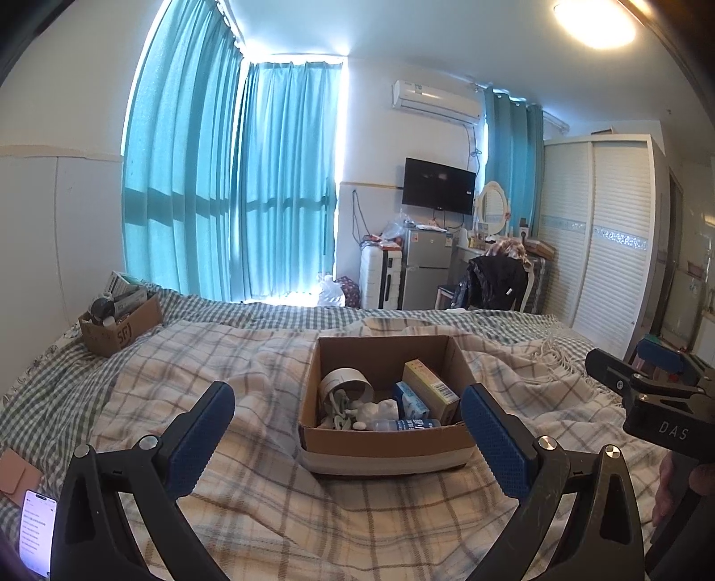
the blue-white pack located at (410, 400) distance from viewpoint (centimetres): 36.7
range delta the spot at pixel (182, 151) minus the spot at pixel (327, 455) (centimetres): 83.9
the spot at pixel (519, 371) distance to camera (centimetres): 47.1
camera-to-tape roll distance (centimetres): 37.2
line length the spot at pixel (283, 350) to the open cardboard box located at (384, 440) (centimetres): 30.9
